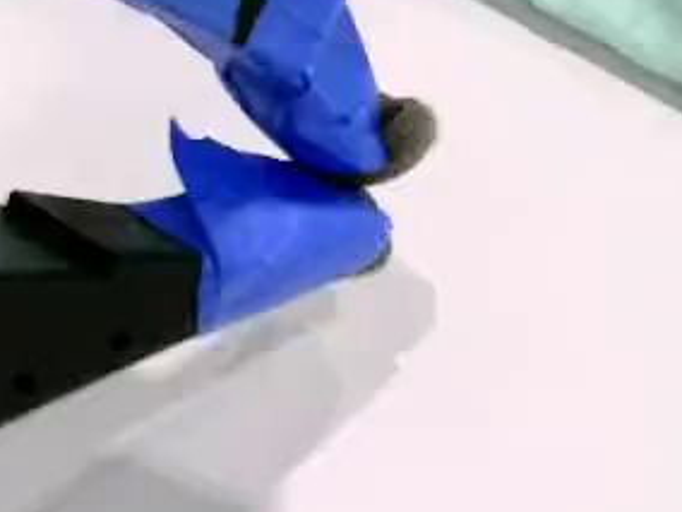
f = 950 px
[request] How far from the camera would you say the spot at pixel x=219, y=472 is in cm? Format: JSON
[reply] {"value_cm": 10.9}
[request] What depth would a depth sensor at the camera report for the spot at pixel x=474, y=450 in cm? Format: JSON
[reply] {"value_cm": 10.0}
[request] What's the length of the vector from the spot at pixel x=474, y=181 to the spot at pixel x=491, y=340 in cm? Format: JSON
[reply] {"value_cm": 2.2}
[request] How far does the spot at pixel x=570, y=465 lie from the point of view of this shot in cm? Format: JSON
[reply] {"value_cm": 9.5}
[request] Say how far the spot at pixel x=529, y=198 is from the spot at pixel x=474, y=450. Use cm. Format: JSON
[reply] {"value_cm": 3.2}
